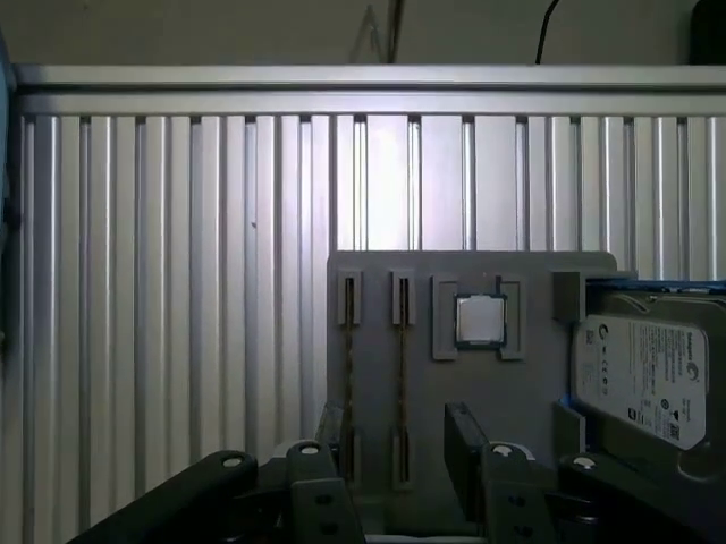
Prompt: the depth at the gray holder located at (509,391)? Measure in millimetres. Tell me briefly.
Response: About 316 millimetres.

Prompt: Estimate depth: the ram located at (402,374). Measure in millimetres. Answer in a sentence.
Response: It's about 311 millimetres away.

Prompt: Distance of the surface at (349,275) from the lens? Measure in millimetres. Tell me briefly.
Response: Somewhere near 294 millimetres.

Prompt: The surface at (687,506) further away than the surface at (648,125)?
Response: Nope

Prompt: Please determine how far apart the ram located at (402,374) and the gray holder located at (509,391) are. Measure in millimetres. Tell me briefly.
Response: Just about 78 millimetres.

